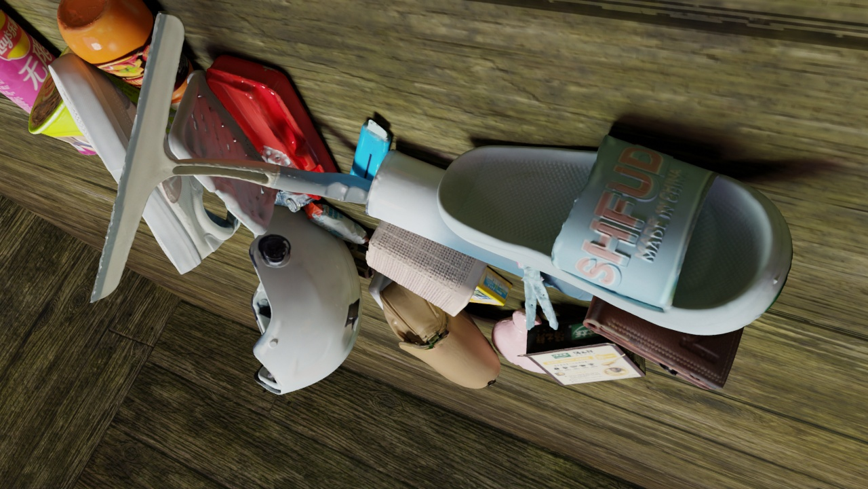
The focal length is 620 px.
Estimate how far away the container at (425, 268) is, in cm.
63.2
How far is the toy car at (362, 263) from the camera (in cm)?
88.8
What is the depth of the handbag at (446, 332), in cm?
89.4
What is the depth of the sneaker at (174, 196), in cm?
58.9
